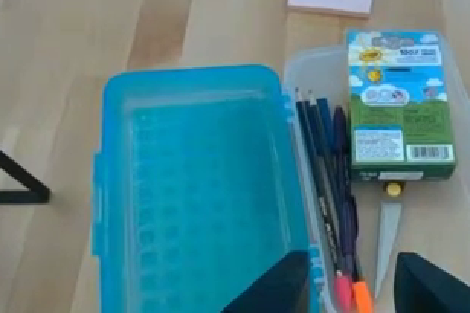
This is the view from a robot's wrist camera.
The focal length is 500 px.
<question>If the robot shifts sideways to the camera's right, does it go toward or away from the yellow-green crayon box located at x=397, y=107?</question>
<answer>Toward.</answer>
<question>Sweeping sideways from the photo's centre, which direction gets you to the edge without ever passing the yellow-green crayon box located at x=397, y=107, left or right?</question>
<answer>Left.</answer>
